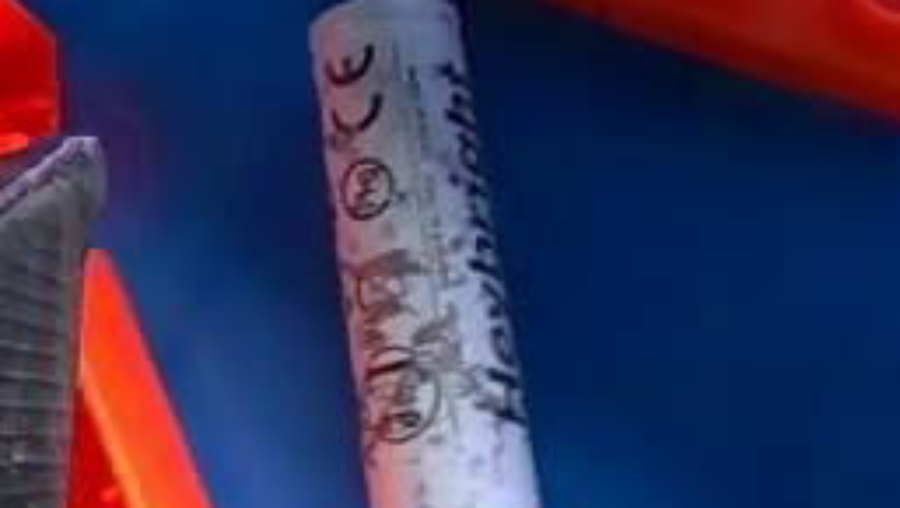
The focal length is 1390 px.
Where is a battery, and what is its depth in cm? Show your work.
Pixel: (414, 236)
Opposite edges: (342, 287), (498, 264)
Span in pixels = √((498 - 342)² + (287 - 264)²) = 158 px
True span ≈ 1.4 cm
Depth = focal length · true span / span in pixels = 1390 · 1.4 / 158 = 12.3 cm
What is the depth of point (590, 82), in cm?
13.4
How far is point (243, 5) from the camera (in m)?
0.145
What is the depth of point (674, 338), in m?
0.125
